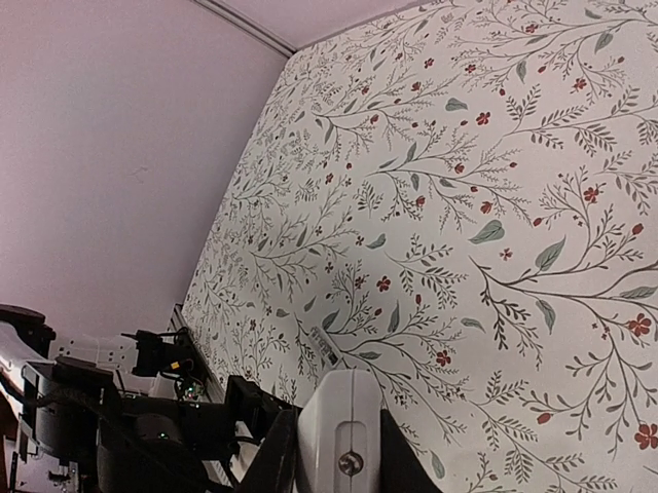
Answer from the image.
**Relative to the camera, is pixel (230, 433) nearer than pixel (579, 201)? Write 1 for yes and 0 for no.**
0

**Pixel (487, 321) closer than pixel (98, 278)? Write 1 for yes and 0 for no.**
1

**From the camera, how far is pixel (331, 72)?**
approx. 59.6 cm

